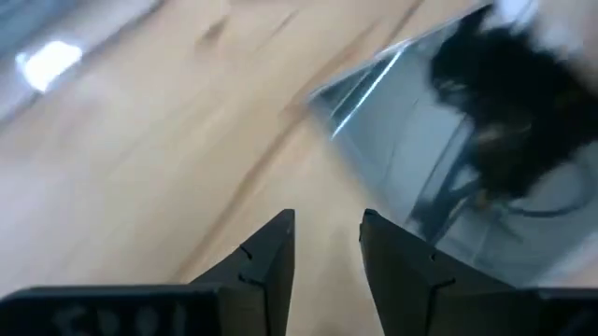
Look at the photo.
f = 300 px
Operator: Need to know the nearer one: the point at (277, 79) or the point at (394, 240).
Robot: The point at (394, 240)
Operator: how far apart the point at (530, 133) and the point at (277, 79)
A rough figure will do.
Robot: Approximately 14 centimeters
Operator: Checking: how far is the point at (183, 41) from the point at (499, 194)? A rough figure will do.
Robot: Approximately 19 centimeters
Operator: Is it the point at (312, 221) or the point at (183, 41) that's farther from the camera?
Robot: The point at (183, 41)
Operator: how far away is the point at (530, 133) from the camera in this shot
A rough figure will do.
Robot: Approximately 16 centimeters
